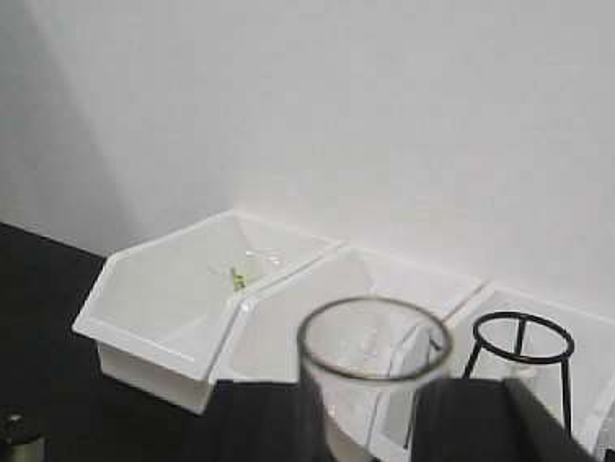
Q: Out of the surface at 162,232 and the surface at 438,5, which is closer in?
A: The surface at 438,5.
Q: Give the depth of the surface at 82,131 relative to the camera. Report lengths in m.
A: ~1.037 m.
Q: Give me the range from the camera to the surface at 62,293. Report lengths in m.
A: ~0.973 m.
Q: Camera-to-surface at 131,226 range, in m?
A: ~1.035 m.
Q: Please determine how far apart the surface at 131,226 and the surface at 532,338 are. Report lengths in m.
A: ~0.555 m.
